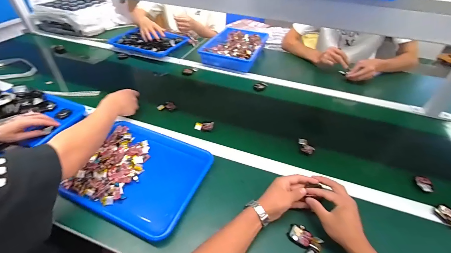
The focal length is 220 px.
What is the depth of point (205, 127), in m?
0.703
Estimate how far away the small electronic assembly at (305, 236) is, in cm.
46.5
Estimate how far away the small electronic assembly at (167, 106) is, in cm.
77.6
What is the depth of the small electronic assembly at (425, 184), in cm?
57.1
